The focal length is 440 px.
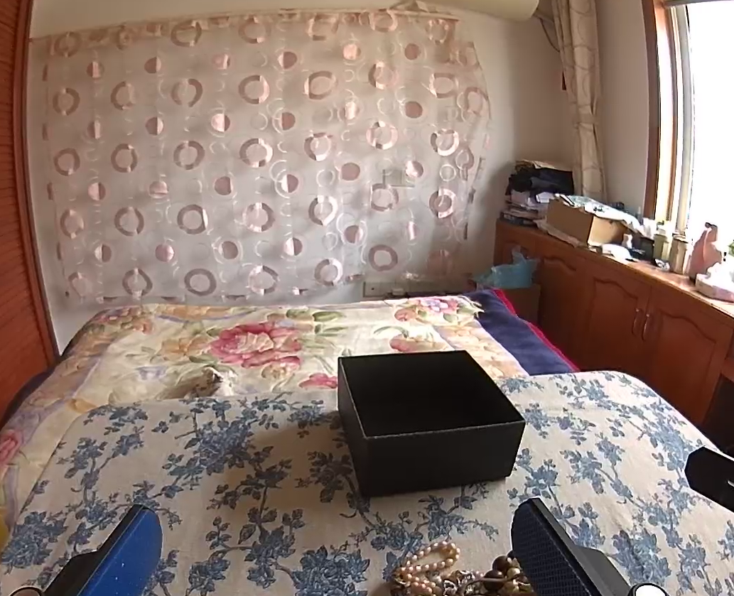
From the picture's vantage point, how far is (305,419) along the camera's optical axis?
395 millimetres

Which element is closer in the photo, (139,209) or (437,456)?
(437,456)

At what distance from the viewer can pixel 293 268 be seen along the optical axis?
2197mm

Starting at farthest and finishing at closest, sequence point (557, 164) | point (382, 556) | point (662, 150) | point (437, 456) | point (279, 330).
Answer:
point (557, 164) → point (662, 150) → point (279, 330) → point (437, 456) → point (382, 556)

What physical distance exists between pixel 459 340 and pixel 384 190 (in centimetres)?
112.7

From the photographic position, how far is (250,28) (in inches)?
70.44

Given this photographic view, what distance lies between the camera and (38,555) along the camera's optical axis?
0.205 m

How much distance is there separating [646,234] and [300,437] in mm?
1899

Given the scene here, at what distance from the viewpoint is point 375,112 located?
2050mm

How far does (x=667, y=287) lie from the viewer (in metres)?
1.282

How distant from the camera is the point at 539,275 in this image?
2.027 meters

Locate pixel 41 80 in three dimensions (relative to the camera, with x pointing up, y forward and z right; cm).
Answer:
(120.6, 154.7, -155.7)

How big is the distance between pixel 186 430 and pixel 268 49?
2019 millimetres

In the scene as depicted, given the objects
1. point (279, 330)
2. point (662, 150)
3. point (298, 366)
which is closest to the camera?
point (298, 366)

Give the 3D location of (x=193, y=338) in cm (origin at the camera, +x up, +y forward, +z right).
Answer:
(-11.1, 126.1, -52.8)

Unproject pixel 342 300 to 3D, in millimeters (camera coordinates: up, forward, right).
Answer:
(-15, 2311, -127)

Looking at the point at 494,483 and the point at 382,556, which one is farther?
the point at 494,483

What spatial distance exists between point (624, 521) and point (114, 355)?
1181mm

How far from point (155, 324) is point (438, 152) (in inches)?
62.96

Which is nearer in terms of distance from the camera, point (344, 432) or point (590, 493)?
point (590, 493)

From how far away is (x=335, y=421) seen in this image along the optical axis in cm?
39.4

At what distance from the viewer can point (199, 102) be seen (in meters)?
1.838

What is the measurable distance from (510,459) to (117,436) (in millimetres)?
354
